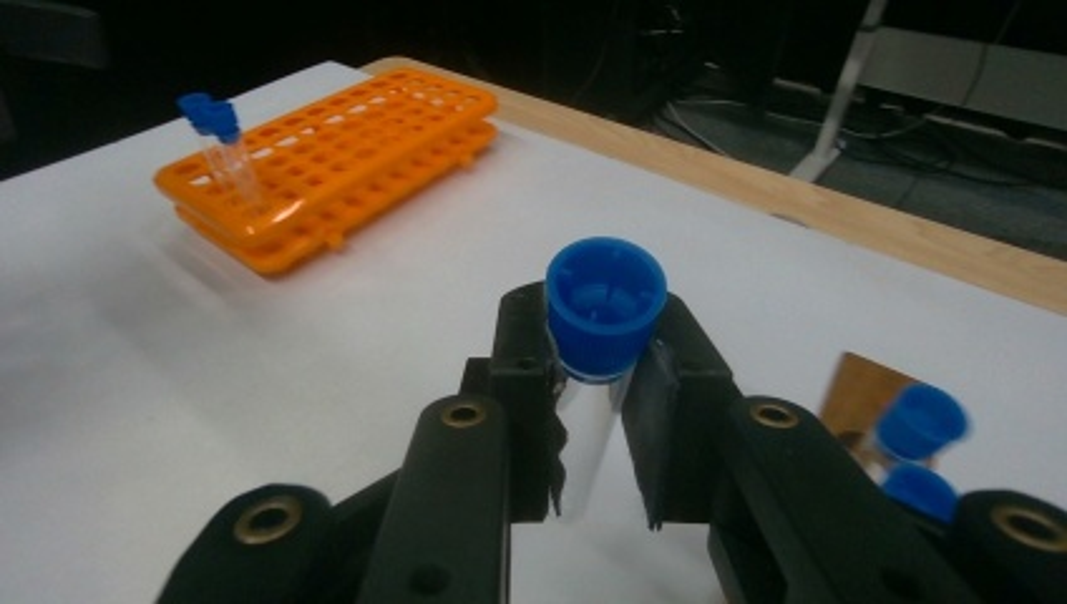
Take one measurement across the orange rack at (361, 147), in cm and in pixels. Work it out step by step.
Real size ≈ 24.6 cm
Edge pixels: (197, 230), (495, 102)
Size in the image = sqrt((495 - 197)^2 + (230 - 102)^2) = 324 px
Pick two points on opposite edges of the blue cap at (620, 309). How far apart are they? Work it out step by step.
Real size ≈ 1.6 cm
Edge pixels: (549, 309), (660, 309)
Size in the image = 660 - 549 = 111 px
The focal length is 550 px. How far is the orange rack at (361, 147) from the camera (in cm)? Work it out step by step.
Depth = focal length * real size / size in the image = 550 * 24.6 / 324 = 41.8 cm
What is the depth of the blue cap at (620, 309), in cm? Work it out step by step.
Depth = focal length * real size / size in the image = 550 * 1.6 / 111 = 7.9 cm
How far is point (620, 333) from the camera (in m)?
0.077
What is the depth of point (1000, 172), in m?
1.564
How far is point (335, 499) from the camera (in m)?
0.254
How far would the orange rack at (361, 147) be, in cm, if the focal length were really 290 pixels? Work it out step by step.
Depth = focal length * real size / size in the image = 290 * 24.6 / 324 = 22.0 cm
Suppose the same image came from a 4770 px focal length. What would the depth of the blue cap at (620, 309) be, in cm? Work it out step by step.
Depth = focal length * real size / size in the image = 4770 * 1.6 / 111 = 68.8 cm
